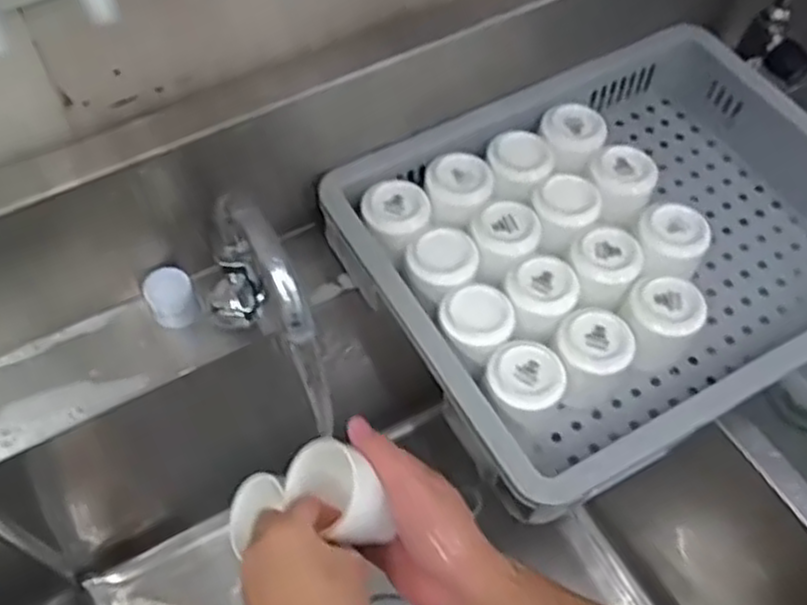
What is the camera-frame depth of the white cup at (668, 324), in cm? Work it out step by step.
Opposite edges: (658, 276), (658, 371)
True size across the line of sight ≈ 8.2 cm
Size in pixels = 371 − 276 = 95 px
Focal length ≈ 760 px
Distance from the camera = focal length × true size ÷ size in pixels = 760 × 8.2 ÷ 95 = 65.6 cm
